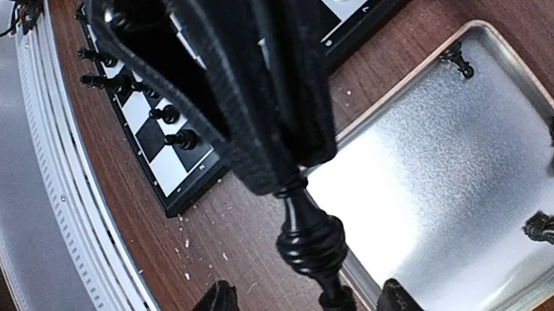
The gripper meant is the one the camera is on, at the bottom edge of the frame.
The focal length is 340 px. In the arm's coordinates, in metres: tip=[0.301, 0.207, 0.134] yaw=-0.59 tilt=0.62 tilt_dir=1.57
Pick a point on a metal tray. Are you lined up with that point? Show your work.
Metal tray: at (435, 183)
Going straight down, the gripper lands at: (376, 216)
Offset right in the picture ≈ 0.038 m
Offset up in the picture ≈ 0.021 m
Picture right, in the arm's axes = (cos(yaw), sin(yaw)) = (cos(-0.59), sin(-0.59)) = (0.831, -0.556)
Picture up, in the arm's axes = (-sin(yaw), cos(yaw)) = (0.556, 0.831)
Move = offset right × picture right + offset up × picture up = 0.038 × (0.831, -0.556) + 0.021 × (0.556, 0.831) = (0.043, -0.004) m
New position = tip + move = (0.301, 0.207) + (0.043, -0.004) = (0.344, 0.203) m
Length of the move = √(0.043² + (-0.004)²) = 0.043 m
Lined up (within 0.02 m)? 0.043 ≥ 0.02, so no
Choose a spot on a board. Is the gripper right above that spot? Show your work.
Board: at (180, 174)
Going straight down, the gripper lands at: (376, 216)
Offset right in the picture ≈ -0.147 m
Offset up in the picture ≈ 0.025 m
Picture right, in the arm's axes = (cos(yaw), sin(yaw)) = (cos(-0.59), sin(-0.59)) = (0.831, -0.556)
Picture up, in the arm's axes = (-sin(yaw), cos(yaw)) = (0.556, 0.831)
Move = offset right × picture right + offset up × picture up = -0.147 × (0.831, -0.556) + 0.025 × (0.556, 0.831) = (-0.108, 0.103) m
New position = tip + move = (0.301, 0.207) + (-0.108, 0.103) = (0.193, 0.310) m
Length of the move = √((-0.108)² + 0.103²) = 0.149 m
Lined up (within 0.02 m)? 0.149 ≥ 0.02, so no
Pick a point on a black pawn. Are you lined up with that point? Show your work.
Black pawn: at (187, 138)
Going straight down, the gripper lands at: (376, 216)
Offset right in the picture ≈ -0.133 m
Offset up in the picture ≈ 0.053 m
Picture right, in the arm's axes = (cos(yaw), sin(yaw)) = (cos(-0.59), sin(-0.59)) = (0.831, -0.556)
Picture up, in the arm's axes = (-sin(yaw), cos(yaw)) = (0.556, 0.831)
Move = offset right × picture right + offset up × picture up = -0.133 × (0.831, -0.556) + 0.053 × (0.556, 0.831) = (-0.081, 0.118) m
New position = tip + move = (0.301, 0.207) + (-0.081, 0.118) = (0.220, 0.325) m
Length of the move = √((-0.081)² + 0.118²) = 0.143 m
Lined up (within 0.02 m)? 0.143 ≥ 0.02, so no
